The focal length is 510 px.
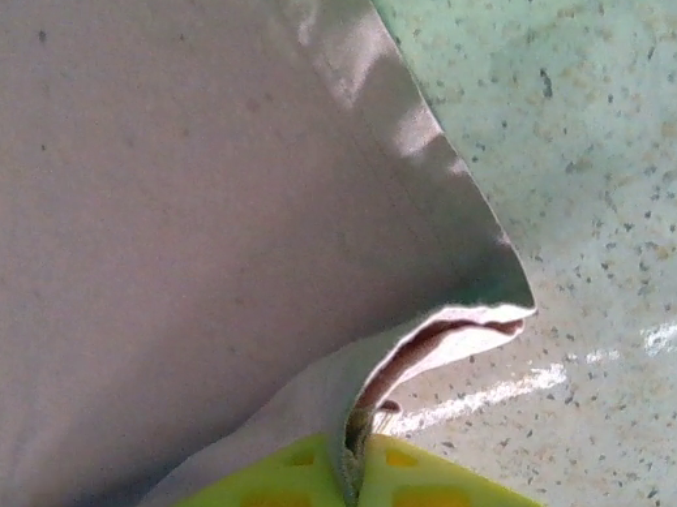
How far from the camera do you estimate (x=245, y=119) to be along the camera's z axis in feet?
0.58

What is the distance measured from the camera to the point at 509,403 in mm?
178

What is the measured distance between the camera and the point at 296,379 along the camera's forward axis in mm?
200

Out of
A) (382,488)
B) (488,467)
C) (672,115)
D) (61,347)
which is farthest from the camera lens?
(61,347)

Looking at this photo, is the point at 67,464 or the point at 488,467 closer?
the point at 488,467

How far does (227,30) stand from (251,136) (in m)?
0.03

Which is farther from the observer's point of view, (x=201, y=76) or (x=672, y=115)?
(x=201, y=76)

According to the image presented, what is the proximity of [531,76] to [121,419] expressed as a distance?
0.23 metres

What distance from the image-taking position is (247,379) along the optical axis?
0.705ft

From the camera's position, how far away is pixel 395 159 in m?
0.16

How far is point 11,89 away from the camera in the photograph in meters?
0.21

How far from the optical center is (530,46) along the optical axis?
0.14 metres

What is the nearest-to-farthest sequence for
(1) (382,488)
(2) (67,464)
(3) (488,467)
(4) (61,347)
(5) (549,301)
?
(1) (382,488) → (5) (549,301) → (3) (488,467) → (4) (61,347) → (2) (67,464)

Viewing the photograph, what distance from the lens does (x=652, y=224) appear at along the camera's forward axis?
5.73 inches

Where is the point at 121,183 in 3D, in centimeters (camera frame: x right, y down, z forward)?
(-8.5, -2.8, 20.2)

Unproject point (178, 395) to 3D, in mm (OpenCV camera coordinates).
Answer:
(-74, 65, 232)

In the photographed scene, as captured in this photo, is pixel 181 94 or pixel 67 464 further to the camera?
pixel 67 464

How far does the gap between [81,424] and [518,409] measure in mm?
219

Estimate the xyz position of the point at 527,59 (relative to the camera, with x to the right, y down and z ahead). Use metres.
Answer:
(0.053, -0.054, 0.143)

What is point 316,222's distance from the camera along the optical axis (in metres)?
0.18

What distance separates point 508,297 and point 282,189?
0.09 m

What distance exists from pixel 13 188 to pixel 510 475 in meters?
0.24

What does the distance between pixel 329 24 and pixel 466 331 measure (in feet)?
0.34
